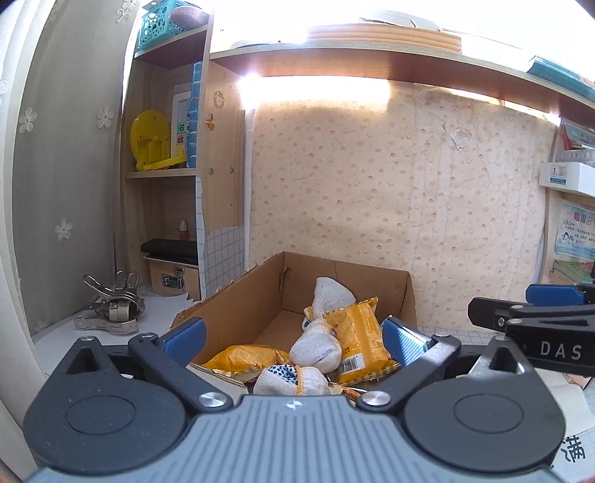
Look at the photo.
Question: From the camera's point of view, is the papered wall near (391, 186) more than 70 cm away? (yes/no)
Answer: No

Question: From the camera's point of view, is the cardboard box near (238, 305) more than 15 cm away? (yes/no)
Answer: Yes

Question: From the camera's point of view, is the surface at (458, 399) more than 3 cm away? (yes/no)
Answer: Yes

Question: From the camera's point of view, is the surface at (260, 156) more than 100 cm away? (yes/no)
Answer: No

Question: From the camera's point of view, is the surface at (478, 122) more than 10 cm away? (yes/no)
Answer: Yes

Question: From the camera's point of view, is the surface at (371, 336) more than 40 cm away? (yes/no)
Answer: No

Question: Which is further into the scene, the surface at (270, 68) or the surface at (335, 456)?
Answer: The surface at (270, 68)

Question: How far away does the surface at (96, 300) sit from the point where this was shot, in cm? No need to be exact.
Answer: 40 cm

